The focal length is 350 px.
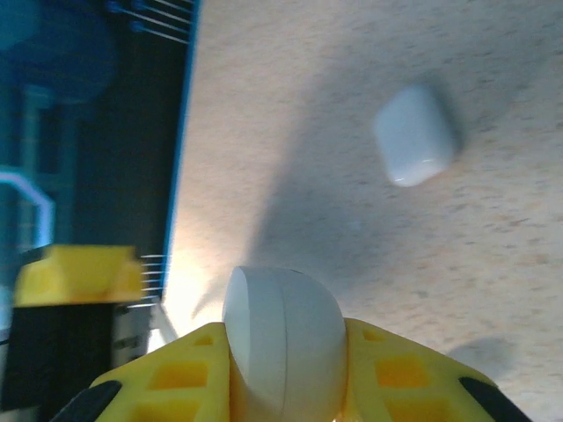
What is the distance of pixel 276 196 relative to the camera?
0.36 meters

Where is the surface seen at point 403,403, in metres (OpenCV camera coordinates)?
(0.020, 0.032, 0.058)

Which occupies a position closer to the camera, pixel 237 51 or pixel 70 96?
pixel 237 51

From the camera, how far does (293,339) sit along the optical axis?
7.1 centimetres

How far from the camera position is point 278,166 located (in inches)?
14.18

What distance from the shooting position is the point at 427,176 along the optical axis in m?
0.20

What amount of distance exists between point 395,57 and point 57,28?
57.2 centimetres

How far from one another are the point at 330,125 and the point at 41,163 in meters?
0.53

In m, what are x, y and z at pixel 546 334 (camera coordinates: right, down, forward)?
(0.123, 0.056, 0.159)

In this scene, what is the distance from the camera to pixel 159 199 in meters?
0.70

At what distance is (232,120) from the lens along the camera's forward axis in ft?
1.51

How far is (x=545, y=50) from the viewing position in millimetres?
166

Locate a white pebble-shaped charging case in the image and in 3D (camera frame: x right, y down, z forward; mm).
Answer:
(286, 343), at (1, 27, 71)

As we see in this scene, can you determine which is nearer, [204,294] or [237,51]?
[237,51]

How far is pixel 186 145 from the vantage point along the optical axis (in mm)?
618

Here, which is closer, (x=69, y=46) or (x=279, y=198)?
(x=279, y=198)

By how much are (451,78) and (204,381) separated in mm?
213

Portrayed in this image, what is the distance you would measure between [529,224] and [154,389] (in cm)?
18.1
